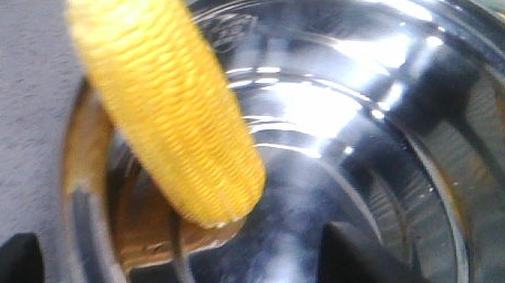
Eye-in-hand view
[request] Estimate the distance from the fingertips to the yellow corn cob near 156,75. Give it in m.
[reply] 0.081 metres.
